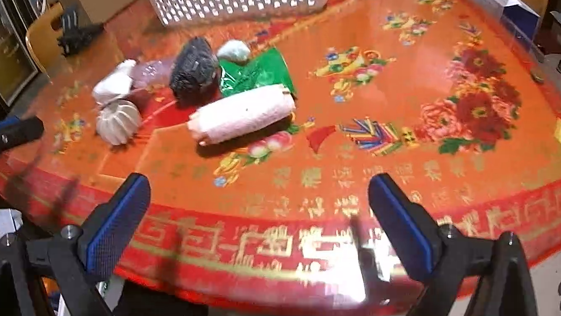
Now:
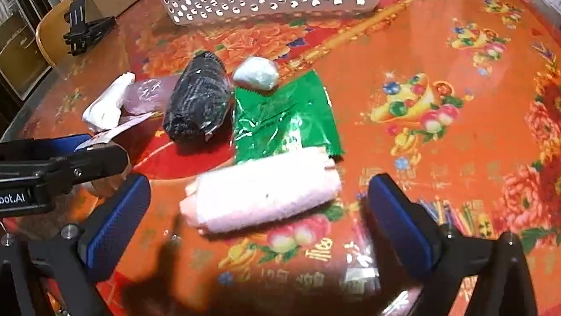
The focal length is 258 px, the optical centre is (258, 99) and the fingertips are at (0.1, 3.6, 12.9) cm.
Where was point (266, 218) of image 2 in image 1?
[247, 127]
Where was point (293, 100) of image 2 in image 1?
[260, 64]
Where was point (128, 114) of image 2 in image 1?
[133, 86]
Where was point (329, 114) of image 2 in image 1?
[286, 73]
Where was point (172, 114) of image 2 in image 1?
[177, 74]
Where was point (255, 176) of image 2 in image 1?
[240, 98]
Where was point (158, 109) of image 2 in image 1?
[159, 82]
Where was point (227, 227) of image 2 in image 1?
[221, 135]
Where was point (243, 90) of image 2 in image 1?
[225, 61]
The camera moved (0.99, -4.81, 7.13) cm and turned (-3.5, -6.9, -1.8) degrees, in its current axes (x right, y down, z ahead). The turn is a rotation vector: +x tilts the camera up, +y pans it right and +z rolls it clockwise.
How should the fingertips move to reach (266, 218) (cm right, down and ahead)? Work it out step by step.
Match in image 1: (247, 127)
Lens distortion: too large to triangulate
Depth by eye ≈ 11.5 cm
Right of the camera ≈ 0.3 cm
Down from the camera ≈ 5.7 cm
From the fingertips = (right, down, depth) - fingertips = (0.3, 5.7, 11.5) - (0.1, 3.6, 12.9) = (0.2, 2.1, -1.4) cm
Between the fingers? maybe
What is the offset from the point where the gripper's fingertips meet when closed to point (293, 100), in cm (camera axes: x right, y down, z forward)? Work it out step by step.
Match in image 1: (260, 64)
Lens distortion: small
Corrected for the turn = (260, 64) rotated by (3.5, 6.9, 1.8) degrees = (293, 48)
Shift in y = 48 - 100 = -52 px
Pixels from centre = 48 - 99 = -51 px
Depth = (focal length * move down - pixels from centre * move ahead) / shift = (258 * (-4.81) - (-51) * 7.13) / (-52) = (-1240.98 - (-363.63)) / (-52) = -877.35 / (-52) = 16.9 cm
Right of the camera = (x - centre x) * depth / focal length = (293 - 258) * 16.9 / 258 = 2.3 cm
Down from the camera = (y - centre y) * depth / focal length = (100 - 99) * 16.9 / 258 = 0.1 cm
From the fingertips = (right, down, depth) - fingertips = (2.3, 0.1, 16.9) - (0.1, 3.6, 12.9) = (2.2, -3.5, 4.0) cm
Between the fingers? no
